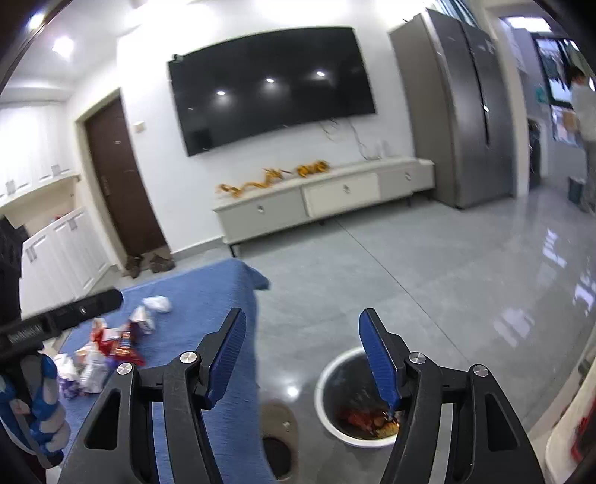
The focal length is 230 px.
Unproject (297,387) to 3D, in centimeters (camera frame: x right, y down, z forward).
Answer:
(-1.6, 45.5, 69.1)

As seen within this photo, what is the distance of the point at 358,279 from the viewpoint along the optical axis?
1.143 meters

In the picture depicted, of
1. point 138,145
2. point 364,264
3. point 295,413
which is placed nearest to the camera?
point 295,413

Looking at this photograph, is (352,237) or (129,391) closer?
(129,391)

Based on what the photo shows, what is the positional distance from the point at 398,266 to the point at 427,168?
3.485 ft

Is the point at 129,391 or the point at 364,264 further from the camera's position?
the point at 364,264

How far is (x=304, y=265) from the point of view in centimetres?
137.7

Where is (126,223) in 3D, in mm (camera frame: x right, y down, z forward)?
(-2137, -366, 2169)

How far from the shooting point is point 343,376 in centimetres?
48.4

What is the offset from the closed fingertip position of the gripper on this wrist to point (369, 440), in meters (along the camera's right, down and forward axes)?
(0.118, 0.296, 0.166)

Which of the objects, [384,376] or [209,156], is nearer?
[384,376]

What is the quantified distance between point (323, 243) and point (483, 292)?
1052 mm

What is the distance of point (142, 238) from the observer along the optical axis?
2.290 metres

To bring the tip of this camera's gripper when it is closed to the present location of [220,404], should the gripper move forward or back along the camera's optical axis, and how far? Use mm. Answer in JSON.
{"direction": "forward", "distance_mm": 108}

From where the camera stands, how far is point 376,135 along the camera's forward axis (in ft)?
5.670

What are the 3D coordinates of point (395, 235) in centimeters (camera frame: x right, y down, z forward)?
(61.4, -12.1, 143.4)

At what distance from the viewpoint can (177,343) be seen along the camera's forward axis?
347 mm

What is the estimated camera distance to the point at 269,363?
0.808 m

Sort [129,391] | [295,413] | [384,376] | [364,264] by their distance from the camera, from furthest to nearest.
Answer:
[364,264] > [295,413] > [384,376] > [129,391]

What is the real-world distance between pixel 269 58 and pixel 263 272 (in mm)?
1589

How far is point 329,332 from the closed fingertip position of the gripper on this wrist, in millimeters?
812

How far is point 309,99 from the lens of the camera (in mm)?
1462

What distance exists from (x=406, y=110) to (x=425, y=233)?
1.229 m

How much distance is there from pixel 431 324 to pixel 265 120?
1651mm

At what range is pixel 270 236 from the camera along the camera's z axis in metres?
1.834

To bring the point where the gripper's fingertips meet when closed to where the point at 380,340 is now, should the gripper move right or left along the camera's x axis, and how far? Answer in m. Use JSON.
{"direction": "right", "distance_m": 0.032}

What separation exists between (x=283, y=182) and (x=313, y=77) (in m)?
0.895
